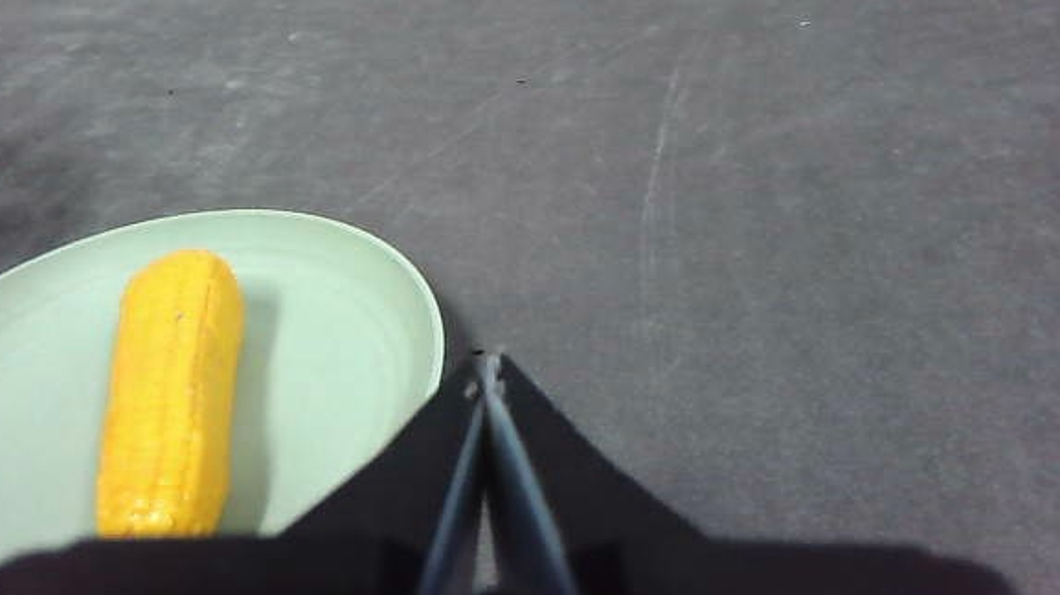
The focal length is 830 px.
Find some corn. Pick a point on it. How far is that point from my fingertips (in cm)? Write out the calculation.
Where the fingertips would meet: pixel (486, 377), depth ≈ 13.4 cm
Corn: pixel (169, 395), depth ≈ 25.3 cm
Ahead = object depth - fingertip depth = 25.3 - 13.4 = 11.9 cm
Right of the fingertips ≈ -9.6 cm
Down from the fingertips ≈ 2.8 cm
Straight-line distance = √(ahead² + right² + down²) = √(11.9² + (-9.6)² + 2.8²) = 15.5 cm
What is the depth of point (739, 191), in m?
0.40
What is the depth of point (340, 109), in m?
0.51
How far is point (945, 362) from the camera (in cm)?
29.4
